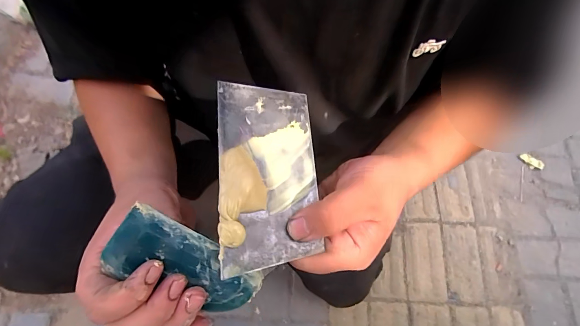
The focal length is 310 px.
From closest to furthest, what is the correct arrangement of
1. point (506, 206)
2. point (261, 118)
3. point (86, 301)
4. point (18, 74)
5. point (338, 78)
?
point (86, 301)
point (261, 118)
point (338, 78)
point (506, 206)
point (18, 74)

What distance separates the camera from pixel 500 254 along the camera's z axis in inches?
33.31

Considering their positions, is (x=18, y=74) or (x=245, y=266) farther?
(x=18, y=74)

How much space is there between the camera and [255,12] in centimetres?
24.2

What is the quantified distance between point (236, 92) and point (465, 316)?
0.847m

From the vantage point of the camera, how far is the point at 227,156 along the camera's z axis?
0.714 feet

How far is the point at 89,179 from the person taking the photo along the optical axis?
1.276 ft

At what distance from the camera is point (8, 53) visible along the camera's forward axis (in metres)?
1.016

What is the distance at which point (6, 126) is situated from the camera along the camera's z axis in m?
0.946

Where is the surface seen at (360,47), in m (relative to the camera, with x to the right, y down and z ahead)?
(0.059, -0.098, 0.264)

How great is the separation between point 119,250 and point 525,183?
107.7cm

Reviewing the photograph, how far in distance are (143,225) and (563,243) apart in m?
1.088

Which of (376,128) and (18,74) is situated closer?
(376,128)

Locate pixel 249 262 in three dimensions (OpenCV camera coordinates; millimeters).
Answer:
(-27, 65, 202)

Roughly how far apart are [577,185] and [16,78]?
5.728 feet

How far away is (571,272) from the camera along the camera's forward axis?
83.4cm

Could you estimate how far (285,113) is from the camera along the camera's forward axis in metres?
0.253

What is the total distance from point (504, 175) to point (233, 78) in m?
0.931

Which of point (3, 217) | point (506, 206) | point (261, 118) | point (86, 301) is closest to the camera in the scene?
point (86, 301)

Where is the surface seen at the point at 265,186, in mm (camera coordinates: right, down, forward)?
(-17, 17, 225)

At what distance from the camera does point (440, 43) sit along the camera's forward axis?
270 millimetres

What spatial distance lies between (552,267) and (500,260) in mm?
136
